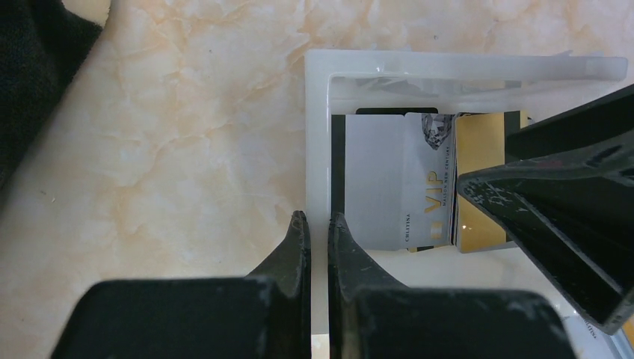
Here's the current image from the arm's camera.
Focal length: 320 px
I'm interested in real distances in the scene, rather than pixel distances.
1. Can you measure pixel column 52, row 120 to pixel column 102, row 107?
About 31 millimeters
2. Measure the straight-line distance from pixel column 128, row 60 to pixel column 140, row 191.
About 85 millimeters
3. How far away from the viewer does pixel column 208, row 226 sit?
About 210 millimeters
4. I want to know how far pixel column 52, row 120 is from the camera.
About 201 millimeters
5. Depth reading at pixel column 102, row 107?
About 205 millimeters
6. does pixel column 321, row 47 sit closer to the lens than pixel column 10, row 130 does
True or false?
False
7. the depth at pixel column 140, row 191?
About 206 millimeters
